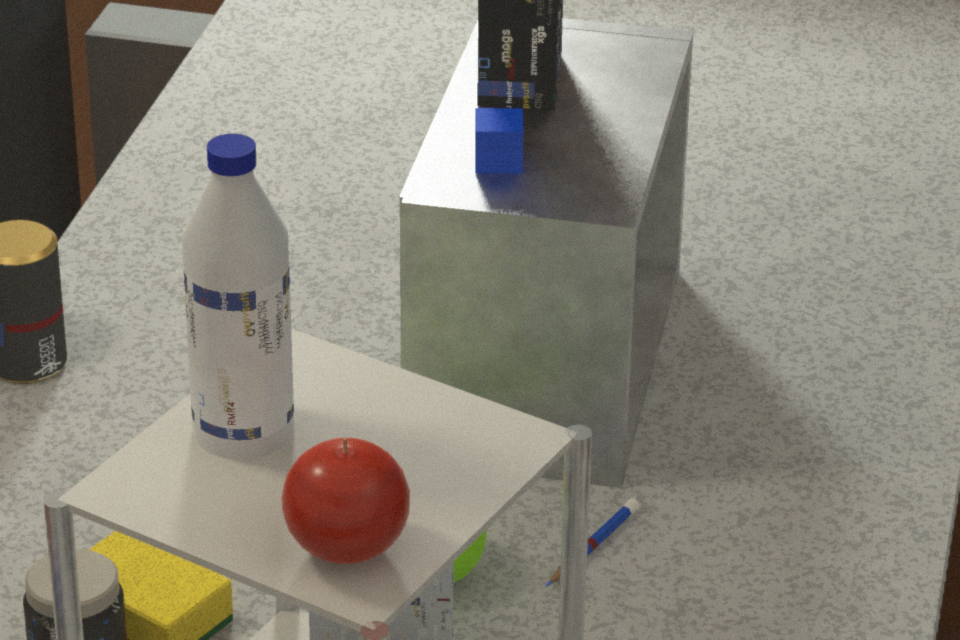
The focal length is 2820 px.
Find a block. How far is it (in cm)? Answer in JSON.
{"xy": [498, 140], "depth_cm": 212.6}
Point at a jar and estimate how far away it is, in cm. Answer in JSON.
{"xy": [94, 599], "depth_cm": 193.1}
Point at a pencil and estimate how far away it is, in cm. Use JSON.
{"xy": [605, 531], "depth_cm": 214.4}
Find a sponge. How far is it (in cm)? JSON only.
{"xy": [167, 592], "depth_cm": 203.0}
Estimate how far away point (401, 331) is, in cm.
217.6
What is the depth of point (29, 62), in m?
3.166
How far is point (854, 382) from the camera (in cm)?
233.1
